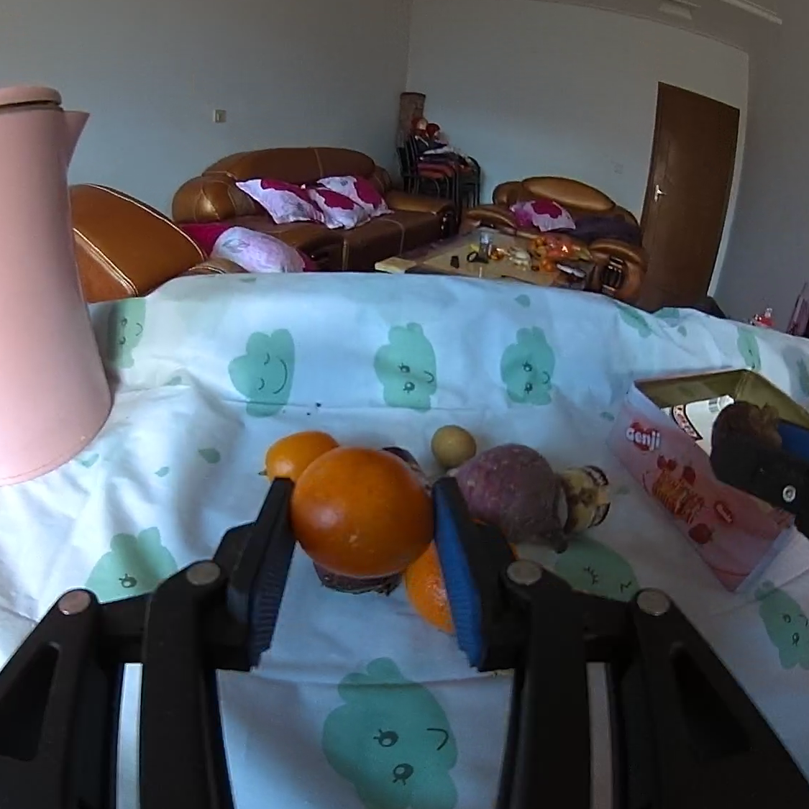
Q1. Which piece, left or right, would the pink kettle at column 18, row 369 land in if the picture were sliced top to bottom at a point between the round orange fruit at column 362, row 511 and the pink kettle at column 18, row 369?
A1. left

Q2. If this image were projected onto a thin screen and watched from behind the screen, would the pink kettle at column 18, row 369 appear to the right or left of the round orange fruit at column 362, row 511?
A2. right

Q3. If the picture were flipped upside down, would the round orange fruit at column 362, row 511 be below the pink kettle at column 18, row 369?
A3. no

